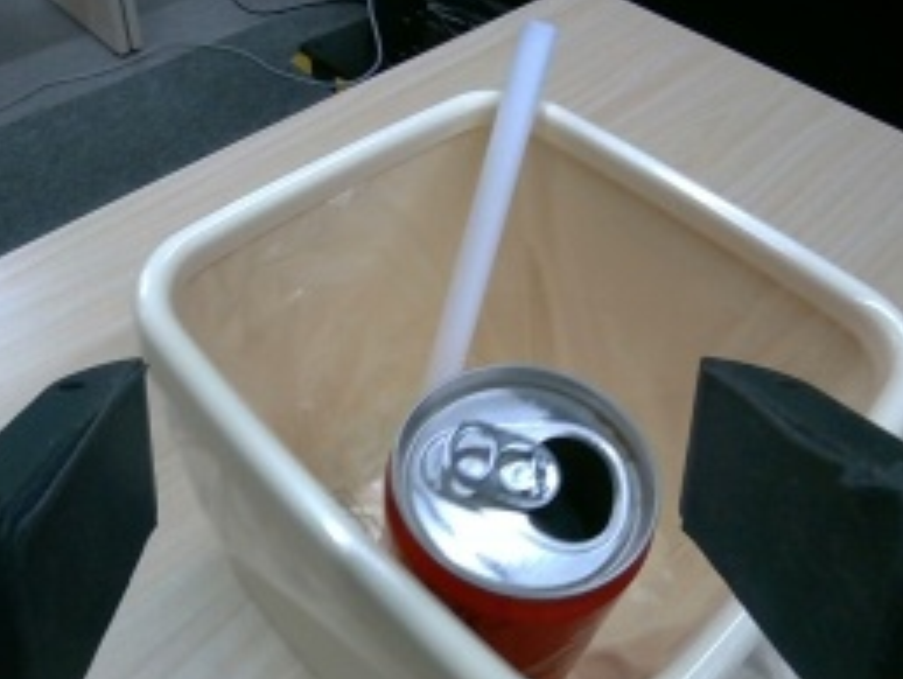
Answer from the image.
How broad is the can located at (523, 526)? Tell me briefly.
54 mm or so.
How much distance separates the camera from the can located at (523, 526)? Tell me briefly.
It's about 152 mm away.
